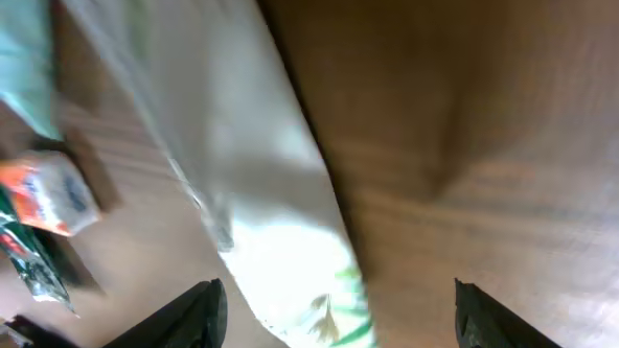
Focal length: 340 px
### Which way should I slide the picture under the crop box to centre the green packet @ [22, 247], left or right? Format: JSON
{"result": "right"}

### Hand placement for shoving the green packet @ [22, 247] away from the gripper: right or left side of it, from the camera's view? Format: JSON
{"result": "right"}

### Were the two exactly the same model, which would appear tinier in this gripper's view, the green packet @ [22, 247] or the small orange tissue pack @ [43, 183]? Format: JSON
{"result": "the green packet"}

### Sorting items by how far they are from the camera, closest first, does the small orange tissue pack @ [43, 183] come after the green packet @ [22, 247]? Format: JSON
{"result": "no"}

### Measuring in pixels up from the bottom edge of the photo, is the green packet @ [22, 247] at a lesser height than the small orange tissue pack @ [43, 183]? Format: JSON
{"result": "yes"}

